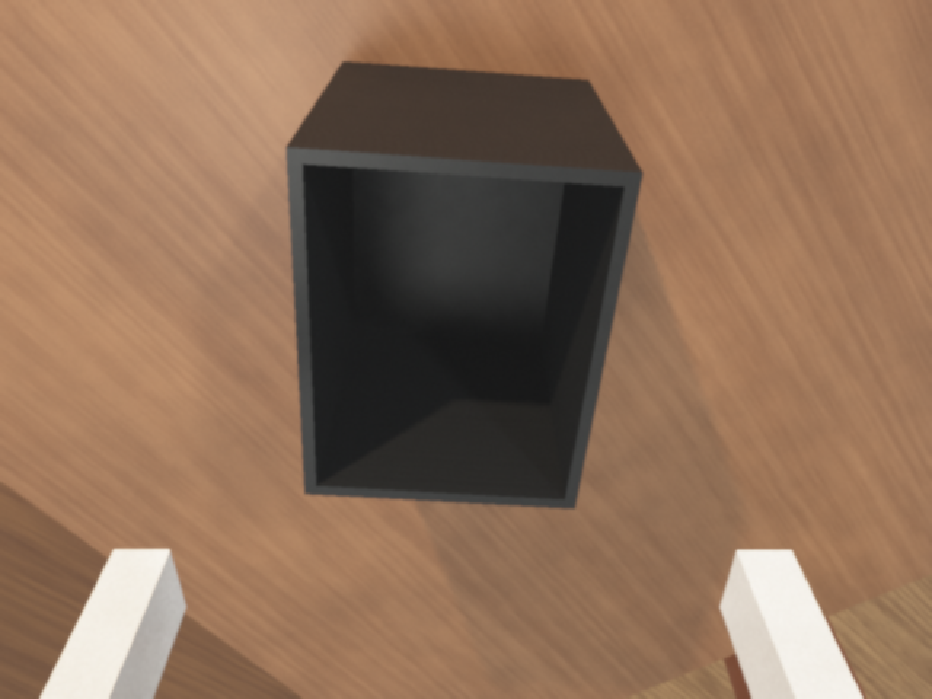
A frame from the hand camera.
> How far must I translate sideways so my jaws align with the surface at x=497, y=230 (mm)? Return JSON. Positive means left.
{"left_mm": -14}
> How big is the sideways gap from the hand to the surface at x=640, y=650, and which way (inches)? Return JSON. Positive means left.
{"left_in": -3.5}
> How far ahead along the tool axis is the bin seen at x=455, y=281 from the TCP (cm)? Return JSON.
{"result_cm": 13.9}
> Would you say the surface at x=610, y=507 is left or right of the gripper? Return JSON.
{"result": "right"}
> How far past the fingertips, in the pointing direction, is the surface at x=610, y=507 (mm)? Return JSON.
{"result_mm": 139}
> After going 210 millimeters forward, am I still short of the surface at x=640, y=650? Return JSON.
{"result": false}
